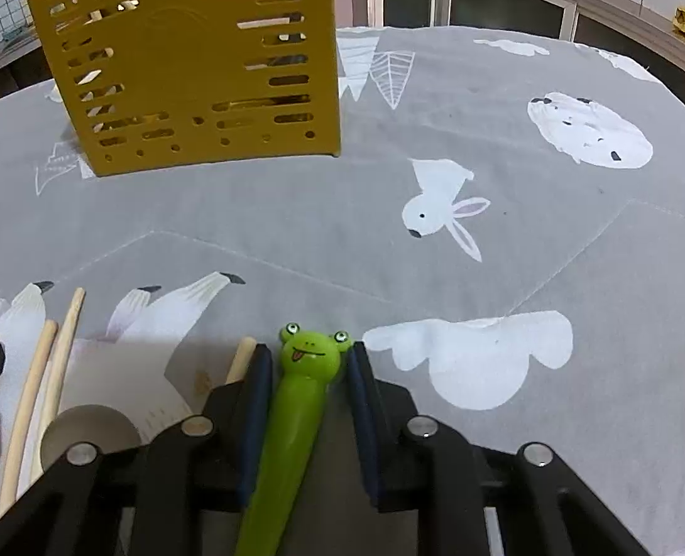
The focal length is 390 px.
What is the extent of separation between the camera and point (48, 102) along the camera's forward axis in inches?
10.30

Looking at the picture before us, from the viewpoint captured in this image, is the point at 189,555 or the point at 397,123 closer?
the point at 189,555

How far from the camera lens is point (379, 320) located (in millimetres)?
137

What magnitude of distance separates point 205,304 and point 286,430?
0.201ft

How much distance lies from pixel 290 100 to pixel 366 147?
49mm

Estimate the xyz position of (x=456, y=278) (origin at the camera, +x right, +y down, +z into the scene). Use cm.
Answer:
(4.5, 0.0, 14.7)

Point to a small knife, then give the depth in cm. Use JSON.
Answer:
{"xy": [300, 394], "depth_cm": 10.8}

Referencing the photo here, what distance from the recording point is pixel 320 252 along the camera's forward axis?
0.511 feet

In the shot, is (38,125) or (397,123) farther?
(38,125)

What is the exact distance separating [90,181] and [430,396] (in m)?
0.21

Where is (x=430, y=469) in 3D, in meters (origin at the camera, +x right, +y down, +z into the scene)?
(0.018, 0.037, 0.068)

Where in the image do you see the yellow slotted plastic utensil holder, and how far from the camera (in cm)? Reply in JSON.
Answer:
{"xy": [193, 48], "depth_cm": 14.5}

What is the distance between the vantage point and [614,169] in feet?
0.63

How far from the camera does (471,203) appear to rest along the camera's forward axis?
0.560 feet

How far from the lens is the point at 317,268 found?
15.1 centimetres

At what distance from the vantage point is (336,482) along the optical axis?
0.10 meters

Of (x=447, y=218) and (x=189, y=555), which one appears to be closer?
(x=189, y=555)

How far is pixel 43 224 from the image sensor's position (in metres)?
0.17

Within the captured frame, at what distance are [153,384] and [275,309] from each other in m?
0.05
